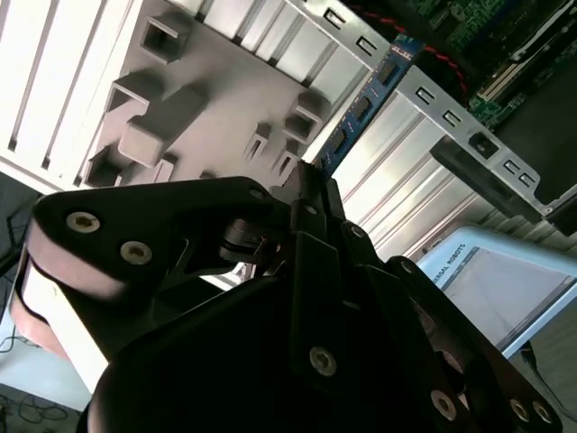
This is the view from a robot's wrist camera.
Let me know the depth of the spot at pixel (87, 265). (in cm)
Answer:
6.8 centimeters
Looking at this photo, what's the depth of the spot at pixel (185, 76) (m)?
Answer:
0.361 meters
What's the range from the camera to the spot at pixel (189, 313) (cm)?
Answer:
7.3 centimeters
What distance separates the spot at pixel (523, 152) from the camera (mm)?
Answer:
321 millimeters
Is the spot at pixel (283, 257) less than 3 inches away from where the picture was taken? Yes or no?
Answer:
no
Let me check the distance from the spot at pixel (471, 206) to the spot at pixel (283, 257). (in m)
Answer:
0.399 meters
